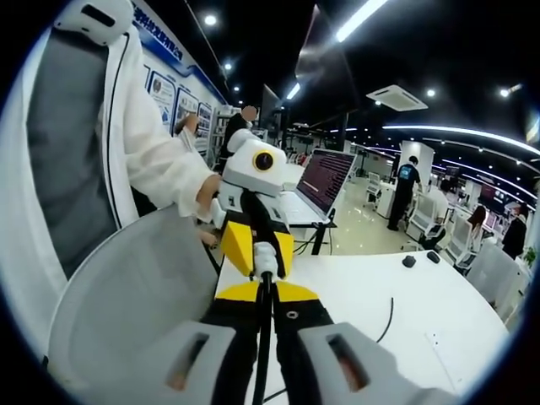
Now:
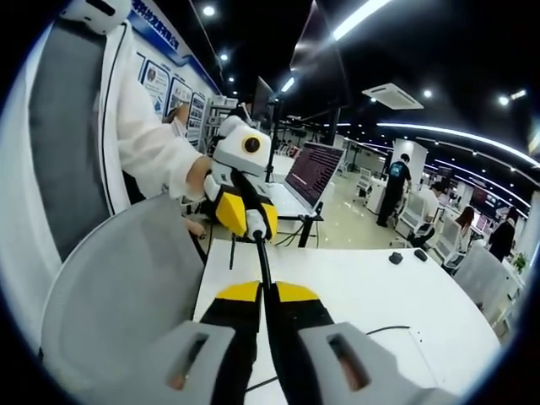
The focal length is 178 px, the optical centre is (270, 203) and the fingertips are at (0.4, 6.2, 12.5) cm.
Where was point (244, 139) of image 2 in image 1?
[255, 155]
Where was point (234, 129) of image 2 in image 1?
[243, 144]
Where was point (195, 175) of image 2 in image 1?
[204, 195]
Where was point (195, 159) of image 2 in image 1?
[204, 179]
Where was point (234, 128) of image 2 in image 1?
[244, 143]
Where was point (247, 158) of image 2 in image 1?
[259, 176]
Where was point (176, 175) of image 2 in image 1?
[186, 194]
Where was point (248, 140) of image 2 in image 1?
[259, 156]
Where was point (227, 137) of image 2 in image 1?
[236, 153]
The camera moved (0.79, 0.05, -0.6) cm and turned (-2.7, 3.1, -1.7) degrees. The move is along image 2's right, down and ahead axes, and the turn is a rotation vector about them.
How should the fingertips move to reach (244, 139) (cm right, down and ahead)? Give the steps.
In image 1: (255, 155)
Lens distortion: small
Corrected for the turn = (255, 155) rotated by (2.7, -3.1, 1.7) degrees = (247, 145)
Disparity in y = 145 - 139 = 6 px, too small to triangulate
Depth: about 23.3 cm
Right of the camera: about -3.6 cm
Down from the camera: about -8.8 cm
From the fingertips = (right, down, depth) - fingertips = (-3.6, -8.8, 23.3) - (0.4, 6.2, 12.5) = (-4.0, -15.0, 10.8) cm
Between the fingers? no
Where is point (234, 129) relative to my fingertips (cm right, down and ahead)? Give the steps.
In image 1: (243, 144)
Lens distortion: small
Corrected for the turn = (243, 144) rotated by (2.7, -3.1, 1.7) degrees = (234, 133)
Disparity in y = 133 - 129 = 4 px, too small to triangulate
Depth: about 23.4 cm
Right of the camera: about -5.2 cm
Down from the camera: about -10.5 cm
From the fingertips = (right, down, depth) - fingertips = (-5.2, -10.5, 23.4) - (0.4, 6.2, 12.5) = (-5.6, -16.7, 10.9) cm
Between the fingers? no
